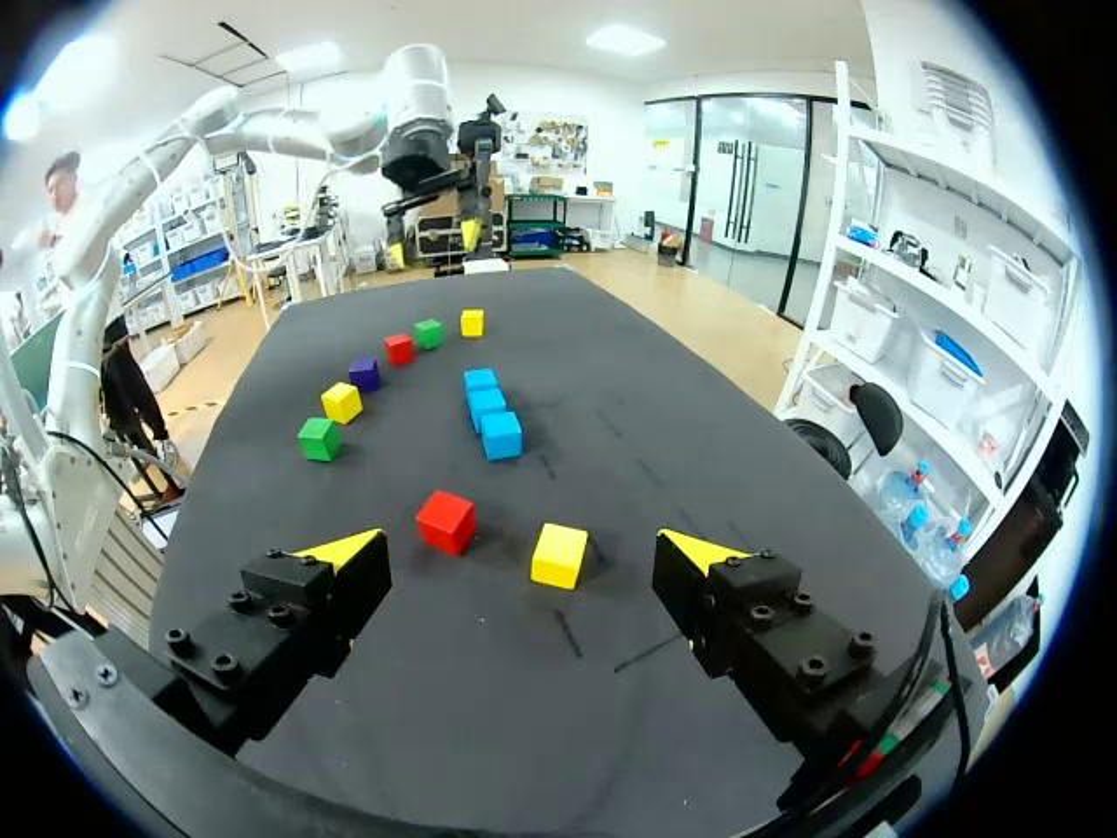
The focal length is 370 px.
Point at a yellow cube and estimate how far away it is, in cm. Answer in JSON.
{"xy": [559, 556], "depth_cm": 21.4}
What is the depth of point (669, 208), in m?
4.076
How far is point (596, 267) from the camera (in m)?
3.694
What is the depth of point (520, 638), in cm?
19.6
